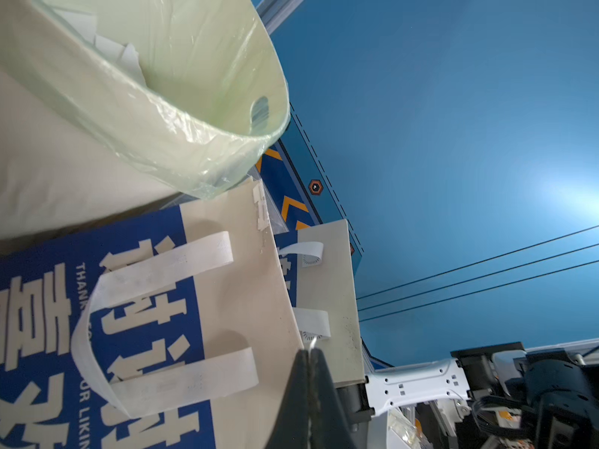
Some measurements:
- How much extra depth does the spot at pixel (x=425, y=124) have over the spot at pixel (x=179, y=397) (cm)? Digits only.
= 37.6
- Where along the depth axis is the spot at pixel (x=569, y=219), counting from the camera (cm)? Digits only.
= 50.5
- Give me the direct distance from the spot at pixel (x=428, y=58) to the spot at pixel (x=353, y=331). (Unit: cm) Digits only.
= 56.4
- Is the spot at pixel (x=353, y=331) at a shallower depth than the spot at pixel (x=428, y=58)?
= Yes.
